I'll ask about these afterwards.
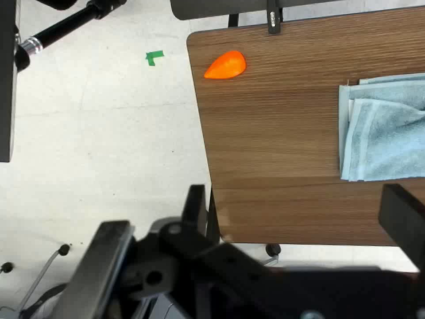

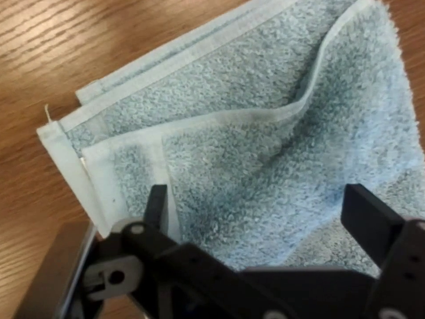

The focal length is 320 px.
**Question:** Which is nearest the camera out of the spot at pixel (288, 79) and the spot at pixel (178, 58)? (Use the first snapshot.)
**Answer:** I'd say the spot at pixel (288, 79).

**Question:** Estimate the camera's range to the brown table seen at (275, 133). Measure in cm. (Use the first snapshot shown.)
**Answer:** Maybe 59 cm.

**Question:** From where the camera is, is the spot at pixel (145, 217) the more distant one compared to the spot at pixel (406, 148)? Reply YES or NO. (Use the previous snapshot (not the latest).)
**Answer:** YES

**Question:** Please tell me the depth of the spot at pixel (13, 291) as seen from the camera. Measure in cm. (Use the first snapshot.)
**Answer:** I'd say 244 cm.

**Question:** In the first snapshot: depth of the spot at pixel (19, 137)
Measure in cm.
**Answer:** It's roughly 174 cm from the lens.

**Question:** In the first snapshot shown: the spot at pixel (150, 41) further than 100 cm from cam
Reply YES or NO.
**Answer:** YES

